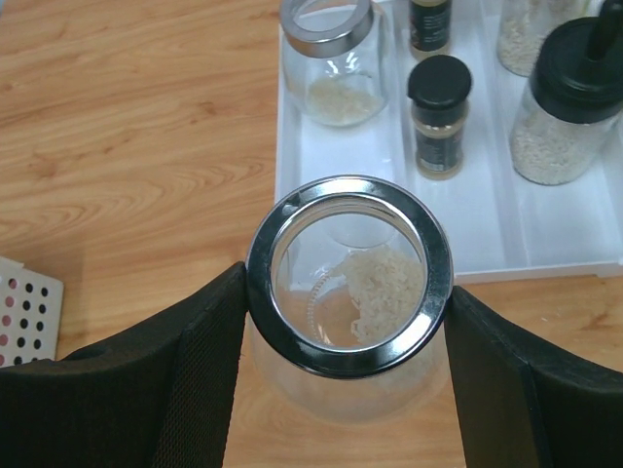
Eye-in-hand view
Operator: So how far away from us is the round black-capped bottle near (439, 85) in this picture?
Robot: It's roughly 26.4 centimetres from the lens.
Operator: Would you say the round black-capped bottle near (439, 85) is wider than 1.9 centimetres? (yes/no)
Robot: Yes
